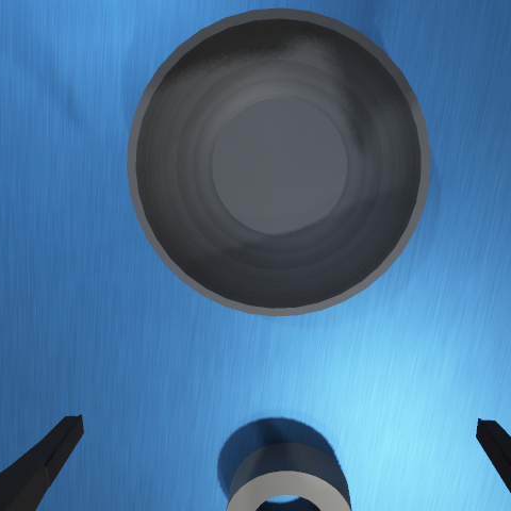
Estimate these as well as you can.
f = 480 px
I need to center on pixel (204, 78). Shift left or right? Return JSON.
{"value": "left"}

TCP to the bowl @ (278, 162), side/vertical/depth components (centimeters)? Return JSON. Positive means right and up and forward.
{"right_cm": -0.1, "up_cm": 5.4, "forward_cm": 8.8}

How far away along the pointing direction is pixel (204, 78) from the gripper fingertips (centimeters)? Return JSON.
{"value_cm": 7.6}

in the cam frame, jaws up or down toward pixel (204, 78)
Return JSON.
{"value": "up"}

